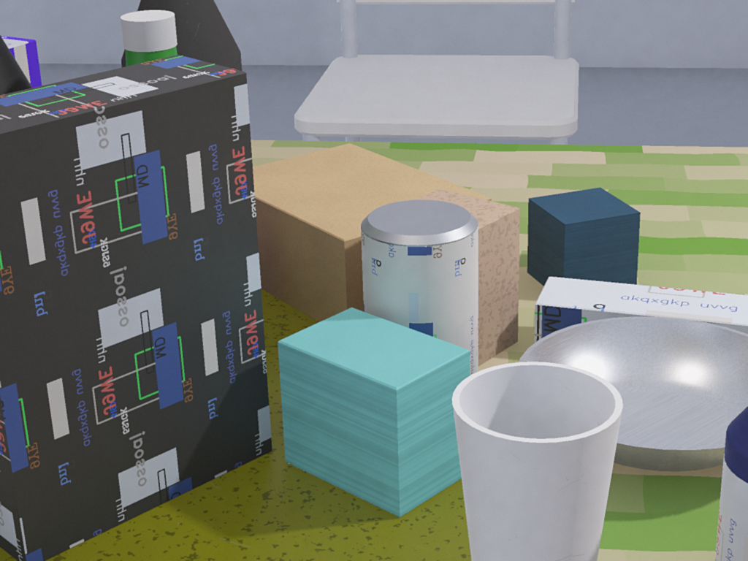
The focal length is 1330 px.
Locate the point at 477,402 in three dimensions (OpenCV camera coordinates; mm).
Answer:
(47, 55, 600)

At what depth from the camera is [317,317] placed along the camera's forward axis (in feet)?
2.997

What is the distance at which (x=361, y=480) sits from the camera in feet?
2.302

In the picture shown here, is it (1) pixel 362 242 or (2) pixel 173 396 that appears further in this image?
(1) pixel 362 242

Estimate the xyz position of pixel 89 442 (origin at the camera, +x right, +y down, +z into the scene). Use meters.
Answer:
(-0.142, 0.080, 0.663)

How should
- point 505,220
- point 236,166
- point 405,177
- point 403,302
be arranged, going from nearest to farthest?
point 236,166
point 403,302
point 505,220
point 405,177

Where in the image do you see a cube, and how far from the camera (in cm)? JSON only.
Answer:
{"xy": [583, 237], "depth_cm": 92.1}

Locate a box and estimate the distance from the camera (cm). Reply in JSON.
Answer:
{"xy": [372, 408], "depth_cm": 67.7}

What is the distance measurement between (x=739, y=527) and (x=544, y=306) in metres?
0.272

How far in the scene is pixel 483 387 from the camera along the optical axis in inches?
23.67

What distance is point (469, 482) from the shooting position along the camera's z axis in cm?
57.5

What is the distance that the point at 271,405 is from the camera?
31.77 inches

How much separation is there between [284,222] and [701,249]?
1.076 feet

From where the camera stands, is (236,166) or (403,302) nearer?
(236,166)

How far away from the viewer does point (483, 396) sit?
60.3 cm

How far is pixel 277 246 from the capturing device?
93.4 centimetres

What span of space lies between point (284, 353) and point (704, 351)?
0.866ft

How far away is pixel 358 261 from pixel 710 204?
37.7cm

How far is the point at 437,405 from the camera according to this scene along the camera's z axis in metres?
0.689
